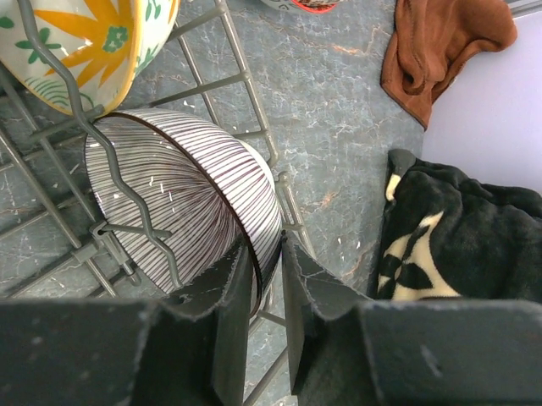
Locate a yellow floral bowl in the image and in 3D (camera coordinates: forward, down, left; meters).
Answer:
(76, 42), at (0.152, -0.075, 0.090)

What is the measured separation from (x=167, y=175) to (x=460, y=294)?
32.9 cm

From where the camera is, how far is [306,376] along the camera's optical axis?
0.228 feet

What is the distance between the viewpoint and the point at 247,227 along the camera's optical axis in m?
0.117

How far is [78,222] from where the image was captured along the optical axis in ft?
0.624

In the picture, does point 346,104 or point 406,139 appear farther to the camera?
point 406,139

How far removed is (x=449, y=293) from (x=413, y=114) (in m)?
0.292

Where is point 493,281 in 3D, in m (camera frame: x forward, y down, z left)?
(0.338, 0.080, -0.230)

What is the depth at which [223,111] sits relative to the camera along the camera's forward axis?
0.260 metres

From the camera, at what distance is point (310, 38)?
331mm

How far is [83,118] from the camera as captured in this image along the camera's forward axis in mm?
129

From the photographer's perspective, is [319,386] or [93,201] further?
[93,201]

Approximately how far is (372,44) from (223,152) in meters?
0.378

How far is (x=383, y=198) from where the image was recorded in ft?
1.543

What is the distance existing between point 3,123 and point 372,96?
15.33 inches

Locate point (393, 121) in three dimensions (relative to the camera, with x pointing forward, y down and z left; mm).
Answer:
(477, -120, -177)

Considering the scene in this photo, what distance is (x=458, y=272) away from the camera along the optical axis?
0.359 meters
